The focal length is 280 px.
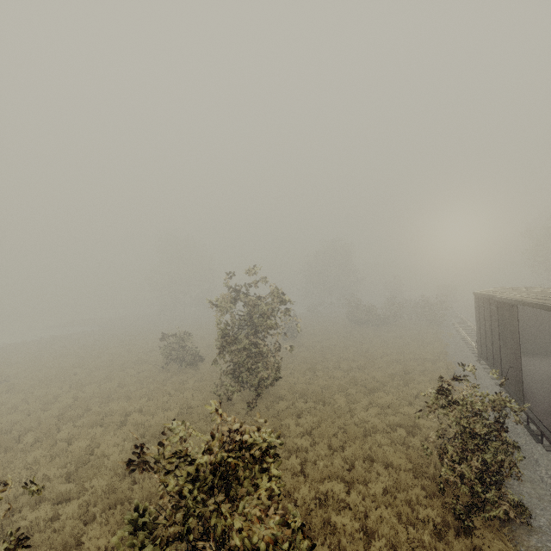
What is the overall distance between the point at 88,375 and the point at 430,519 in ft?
73.4

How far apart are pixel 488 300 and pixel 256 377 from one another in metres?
11.6

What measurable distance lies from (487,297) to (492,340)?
1.99 meters

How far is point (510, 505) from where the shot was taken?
668cm

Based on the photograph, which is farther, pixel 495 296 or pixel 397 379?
pixel 397 379

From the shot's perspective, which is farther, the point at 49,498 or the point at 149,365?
the point at 149,365

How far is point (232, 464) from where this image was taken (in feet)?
15.7

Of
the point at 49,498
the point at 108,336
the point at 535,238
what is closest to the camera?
the point at 49,498

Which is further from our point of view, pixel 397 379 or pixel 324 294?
pixel 324 294

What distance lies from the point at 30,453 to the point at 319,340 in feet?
77.9

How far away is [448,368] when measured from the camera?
1825 cm

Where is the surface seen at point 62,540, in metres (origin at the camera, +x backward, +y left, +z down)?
(-6.48, 5.01, 6.23)

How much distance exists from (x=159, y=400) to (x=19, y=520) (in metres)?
7.14

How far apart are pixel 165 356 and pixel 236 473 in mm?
16076

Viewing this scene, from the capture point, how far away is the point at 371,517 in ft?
21.8

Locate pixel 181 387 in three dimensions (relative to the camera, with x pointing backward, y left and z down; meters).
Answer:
(-16.22, 5.55, 6.61)

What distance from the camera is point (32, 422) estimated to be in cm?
1216

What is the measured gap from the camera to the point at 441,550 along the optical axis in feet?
19.7

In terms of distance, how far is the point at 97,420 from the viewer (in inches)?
487

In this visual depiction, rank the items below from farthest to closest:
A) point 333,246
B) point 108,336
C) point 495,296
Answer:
point 333,246 → point 108,336 → point 495,296

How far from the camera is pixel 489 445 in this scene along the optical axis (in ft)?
22.5
